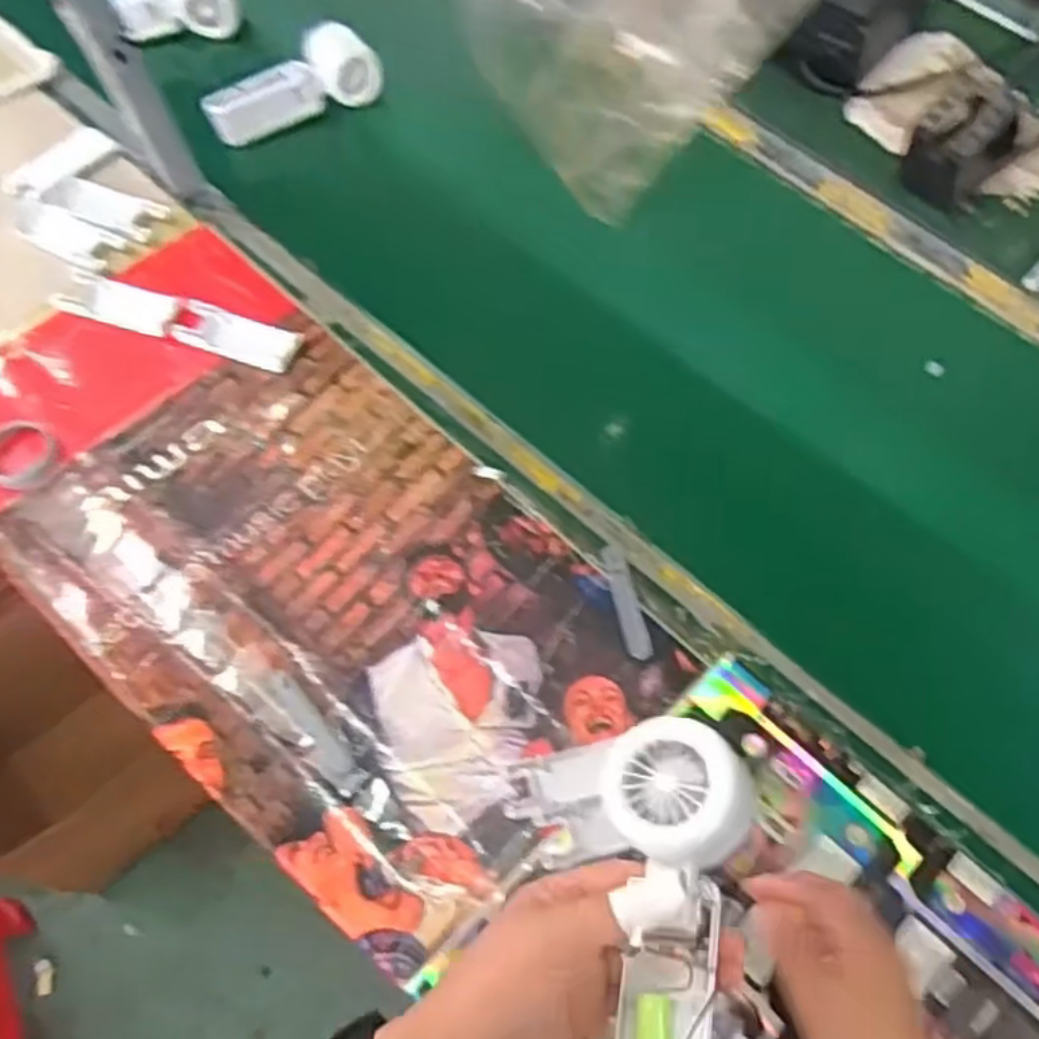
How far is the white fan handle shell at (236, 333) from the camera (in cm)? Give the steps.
Edge pixels: (177, 318), (295, 357)
Real size ≈ 10.8 cm
Size in pixels = sqrt((295 - 177)^2 + (357 - 318)^2) = 124 px
Focal length ≈ 890 px
Distance = focal length * real size / size in pixels = 890 * 10.8 / 124 = 77.5 cm
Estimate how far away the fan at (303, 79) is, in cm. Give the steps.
Edge pixels: (202, 112), (378, 54)
Real size ≈ 18.4 cm
Size in pixels = sqrt((378 - 202)^2 + (112 - 54)^2) = 185 px
Distance = focal length * real size / size in pixels = 890 * 18.4 / 185 = 88.5 cm
